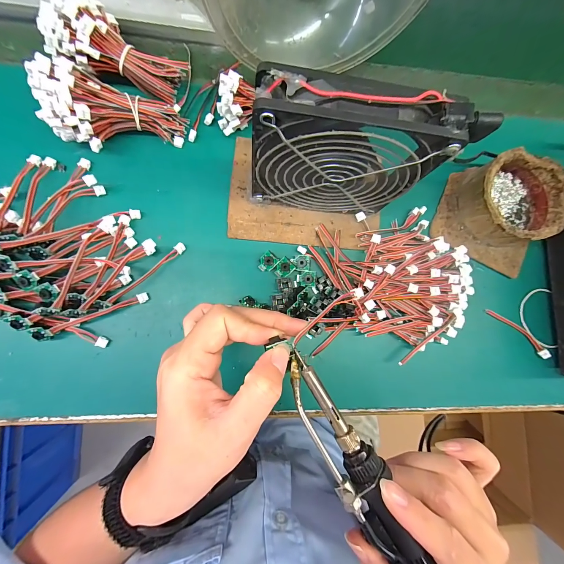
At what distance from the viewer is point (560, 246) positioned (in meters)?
0.269

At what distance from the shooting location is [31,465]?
26.05 inches

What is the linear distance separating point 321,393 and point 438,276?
6.43 inches

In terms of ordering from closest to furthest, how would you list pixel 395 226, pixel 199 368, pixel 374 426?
pixel 199 368 < pixel 395 226 < pixel 374 426

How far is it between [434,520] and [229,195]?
0.264 metres

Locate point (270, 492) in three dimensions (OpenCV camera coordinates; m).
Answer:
(-0.009, 0.170, 0.220)

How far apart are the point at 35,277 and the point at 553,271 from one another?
46.5cm

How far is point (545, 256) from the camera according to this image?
284mm

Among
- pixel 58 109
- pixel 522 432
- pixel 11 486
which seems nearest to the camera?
pixel 58 109

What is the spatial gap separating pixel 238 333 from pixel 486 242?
265 millimetres

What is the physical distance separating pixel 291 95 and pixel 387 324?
196 mm

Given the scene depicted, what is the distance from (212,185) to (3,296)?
0.183m

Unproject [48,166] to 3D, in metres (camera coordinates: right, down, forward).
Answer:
(-0.201, -0.099, 0.234)

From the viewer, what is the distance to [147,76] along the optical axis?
23.7 cm

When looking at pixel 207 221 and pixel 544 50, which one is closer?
pixel 207 221

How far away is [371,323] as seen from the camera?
247mm

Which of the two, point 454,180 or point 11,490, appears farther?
point 11,490

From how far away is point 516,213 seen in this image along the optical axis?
0.286m

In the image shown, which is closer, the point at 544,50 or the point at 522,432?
the point at 544,50

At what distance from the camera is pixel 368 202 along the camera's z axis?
0.764ft

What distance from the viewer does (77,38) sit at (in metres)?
0.208

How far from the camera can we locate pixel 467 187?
0.267m

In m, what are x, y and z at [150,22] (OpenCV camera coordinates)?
(-0.119, -0.236, 0.247)
